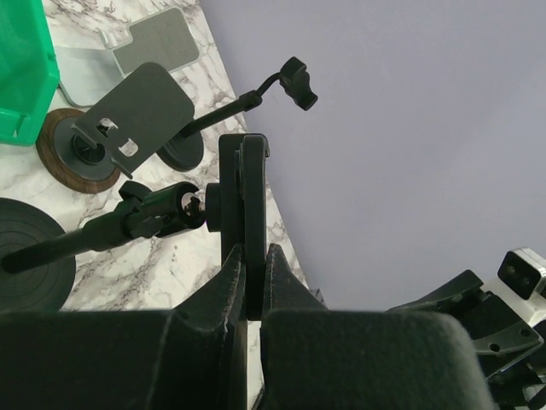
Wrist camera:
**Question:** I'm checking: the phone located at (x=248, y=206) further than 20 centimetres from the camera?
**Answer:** no

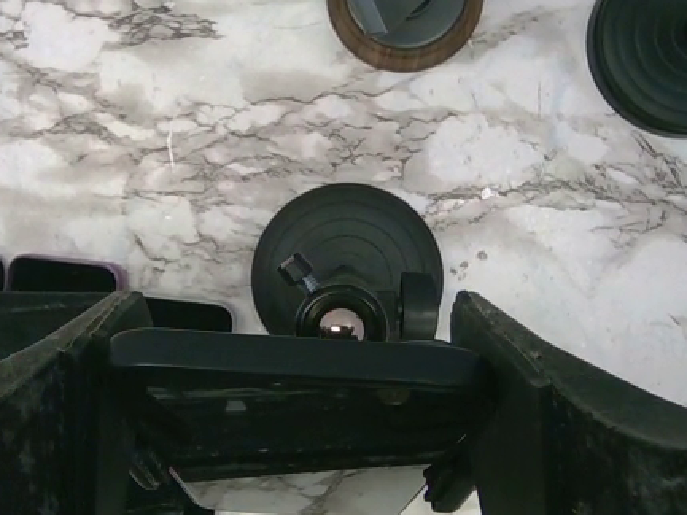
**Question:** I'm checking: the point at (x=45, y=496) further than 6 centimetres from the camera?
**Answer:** yes

